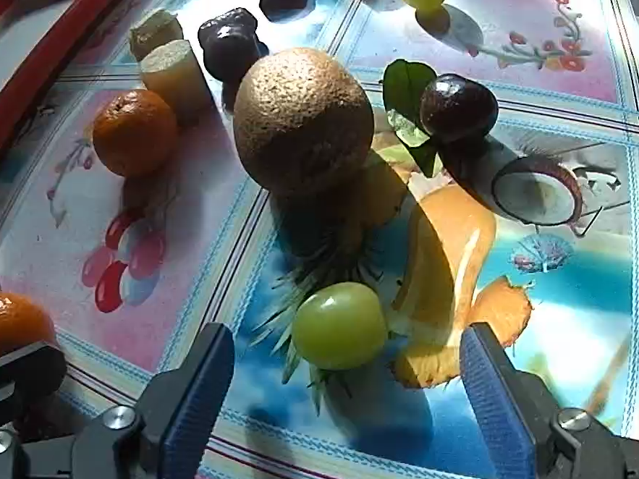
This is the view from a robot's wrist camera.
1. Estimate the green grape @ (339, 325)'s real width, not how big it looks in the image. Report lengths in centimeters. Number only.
2.5
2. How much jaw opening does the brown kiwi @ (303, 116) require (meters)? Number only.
0.044
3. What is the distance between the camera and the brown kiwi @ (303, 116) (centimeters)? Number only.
12.8
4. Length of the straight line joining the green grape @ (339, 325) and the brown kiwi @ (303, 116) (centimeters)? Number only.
6.0
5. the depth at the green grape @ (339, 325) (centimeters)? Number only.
11.1
